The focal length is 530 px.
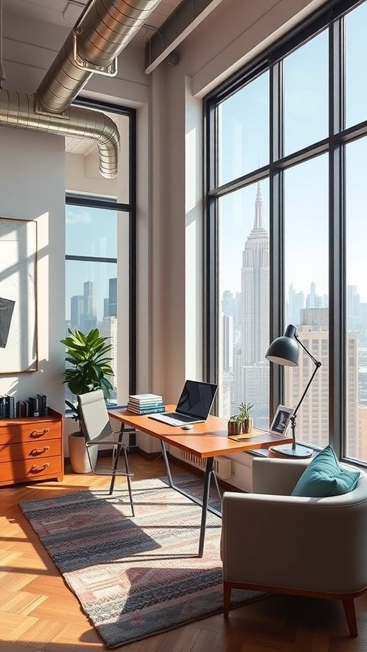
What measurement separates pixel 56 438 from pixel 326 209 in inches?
118

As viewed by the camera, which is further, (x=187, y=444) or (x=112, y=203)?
(x=112, y=203)

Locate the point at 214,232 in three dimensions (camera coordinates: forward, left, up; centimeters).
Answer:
(520, -30, 92)

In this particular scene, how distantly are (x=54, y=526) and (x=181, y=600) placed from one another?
4.37 feet

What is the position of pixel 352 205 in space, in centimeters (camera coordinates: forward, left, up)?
(350, -112, 80)

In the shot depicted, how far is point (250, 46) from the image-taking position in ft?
14.1

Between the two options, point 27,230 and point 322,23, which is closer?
point 322,23

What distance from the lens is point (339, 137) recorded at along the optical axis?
11.5ft

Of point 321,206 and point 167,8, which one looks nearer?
point 321,206

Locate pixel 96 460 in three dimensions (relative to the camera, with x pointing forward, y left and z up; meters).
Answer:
(5.37, 0.88, -1.36)

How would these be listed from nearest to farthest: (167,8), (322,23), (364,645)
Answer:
(364,645) < (322,23) < (167,8)

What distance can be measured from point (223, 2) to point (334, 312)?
2943 mm

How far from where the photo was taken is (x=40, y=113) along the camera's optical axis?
4688 mm

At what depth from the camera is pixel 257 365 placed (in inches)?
177

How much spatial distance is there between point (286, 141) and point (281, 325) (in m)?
1.43

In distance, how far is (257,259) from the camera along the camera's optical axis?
449 centimetres

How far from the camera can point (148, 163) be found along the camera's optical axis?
5598 mm

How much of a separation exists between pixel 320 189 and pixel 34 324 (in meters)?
2.91

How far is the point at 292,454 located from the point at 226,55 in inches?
136

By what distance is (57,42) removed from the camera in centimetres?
512

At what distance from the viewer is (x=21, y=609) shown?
268 cm

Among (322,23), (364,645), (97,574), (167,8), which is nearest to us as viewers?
(364,645)

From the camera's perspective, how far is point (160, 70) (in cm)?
562
